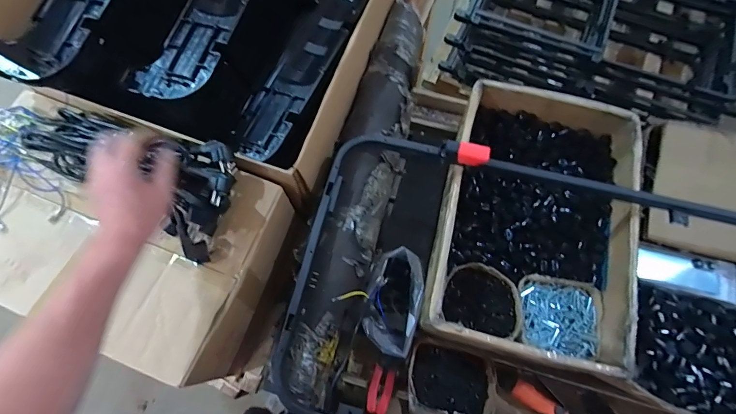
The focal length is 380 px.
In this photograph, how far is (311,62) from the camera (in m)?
0.791

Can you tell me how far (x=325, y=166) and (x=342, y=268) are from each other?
207mm

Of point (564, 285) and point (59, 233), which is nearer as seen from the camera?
point (59, 233)

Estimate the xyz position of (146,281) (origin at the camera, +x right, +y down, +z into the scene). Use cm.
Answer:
(-35.4, 11.9, 60.9)

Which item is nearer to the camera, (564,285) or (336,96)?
(336,96)

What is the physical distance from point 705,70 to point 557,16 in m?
0.715

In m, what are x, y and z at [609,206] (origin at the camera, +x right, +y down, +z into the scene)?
(0.531, -0.002, 0.837)

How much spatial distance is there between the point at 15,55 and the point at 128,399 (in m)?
1.213

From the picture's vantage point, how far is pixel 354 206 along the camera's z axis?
2.318 ft

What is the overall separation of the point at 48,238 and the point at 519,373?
93.0 centimetres

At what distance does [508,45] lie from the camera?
1.624 m

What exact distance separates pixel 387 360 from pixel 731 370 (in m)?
0.719

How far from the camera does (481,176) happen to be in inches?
34.11

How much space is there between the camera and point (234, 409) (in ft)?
4.517

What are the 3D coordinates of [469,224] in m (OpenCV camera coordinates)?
(0.227, 0.038, 0.853)

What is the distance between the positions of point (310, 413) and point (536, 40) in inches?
67.24

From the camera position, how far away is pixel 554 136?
2.944ft

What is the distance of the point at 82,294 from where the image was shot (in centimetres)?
41.4

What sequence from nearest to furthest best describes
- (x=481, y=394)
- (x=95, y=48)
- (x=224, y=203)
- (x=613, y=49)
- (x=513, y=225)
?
(x=224, y=203), (x=95, y=48), (x=481, y=394), (x=513, y=225), (x=613, y=49)

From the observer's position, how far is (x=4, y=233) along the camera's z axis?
63.5 cm

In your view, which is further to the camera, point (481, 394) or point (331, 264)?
point (481, 394)

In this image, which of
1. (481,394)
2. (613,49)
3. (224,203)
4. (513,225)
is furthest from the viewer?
(613,49)

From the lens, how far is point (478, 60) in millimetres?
1647
